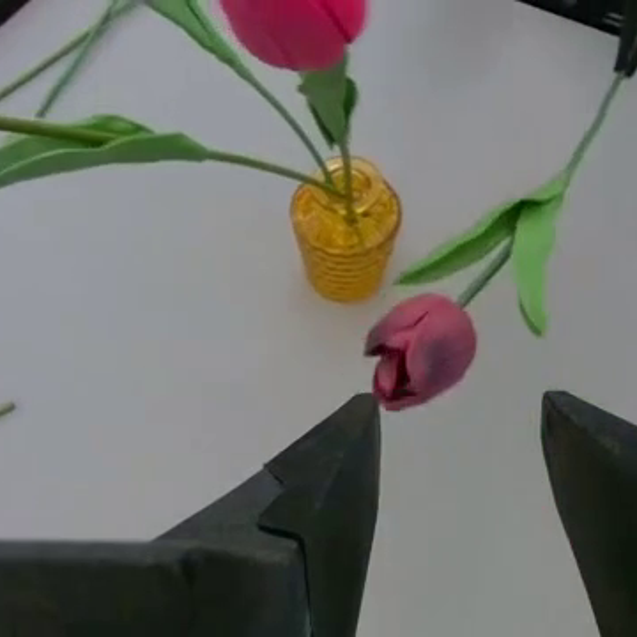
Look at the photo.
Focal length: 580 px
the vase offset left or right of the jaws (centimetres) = left by 5
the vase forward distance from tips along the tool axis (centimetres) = 27
